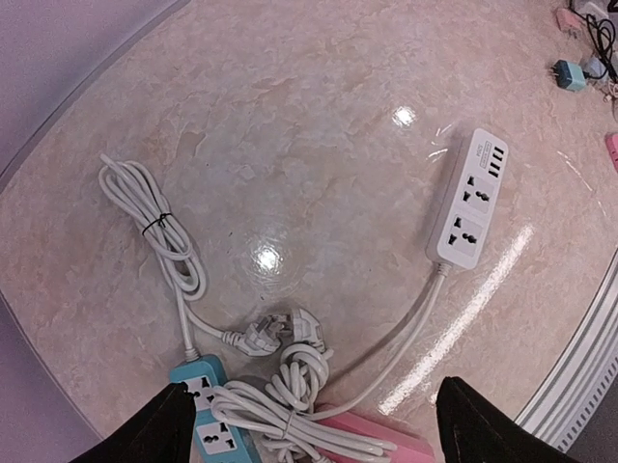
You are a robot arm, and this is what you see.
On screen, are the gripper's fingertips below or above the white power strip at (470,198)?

Below

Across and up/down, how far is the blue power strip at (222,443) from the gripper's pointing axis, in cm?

Left 8.8 cm / down 22.8 cm

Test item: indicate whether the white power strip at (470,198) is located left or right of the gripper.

Right

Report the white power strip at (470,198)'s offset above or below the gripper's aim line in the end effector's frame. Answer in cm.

Down 2.6 cm

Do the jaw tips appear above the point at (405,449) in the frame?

Yes

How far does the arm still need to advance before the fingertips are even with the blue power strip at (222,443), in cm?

10.4 cm

